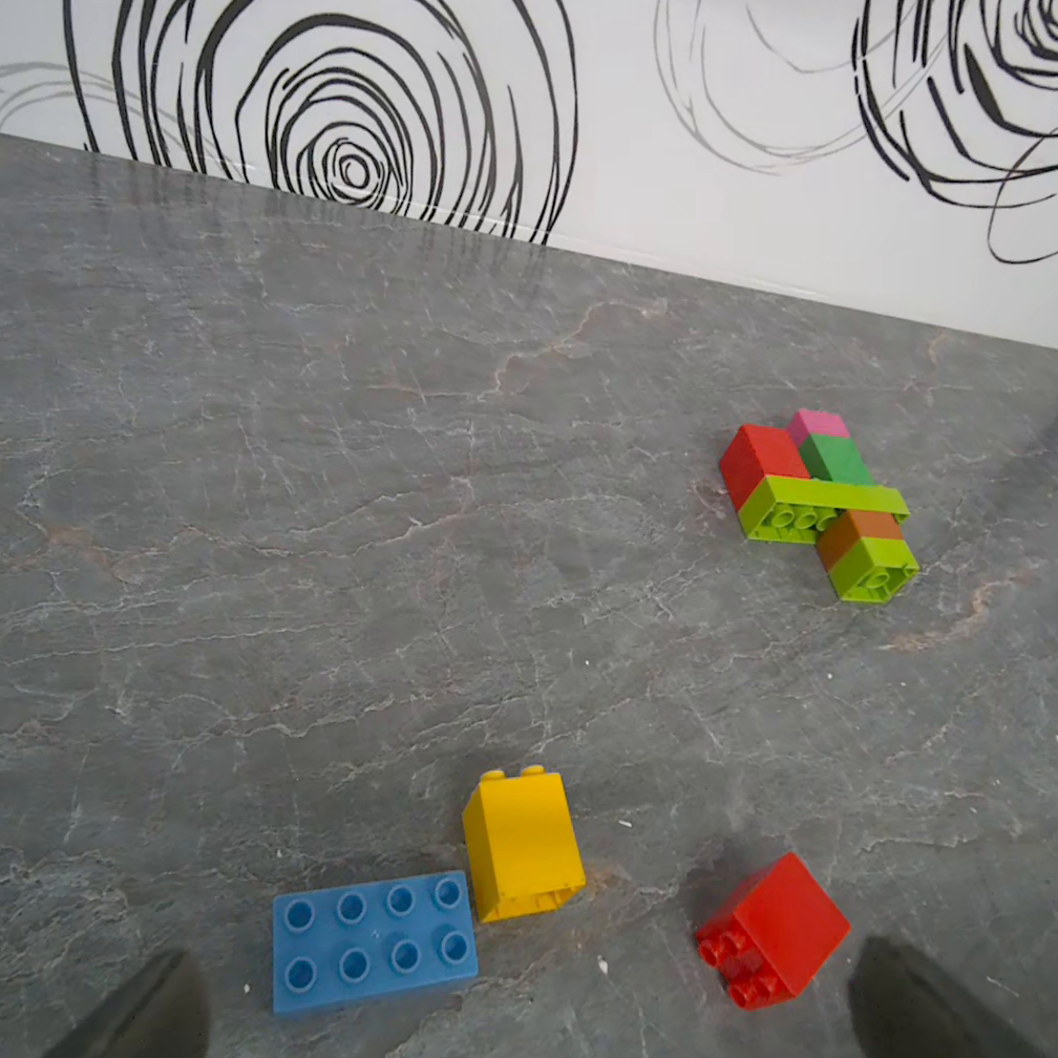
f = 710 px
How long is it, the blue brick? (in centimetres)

6.3

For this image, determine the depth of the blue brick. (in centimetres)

22.7

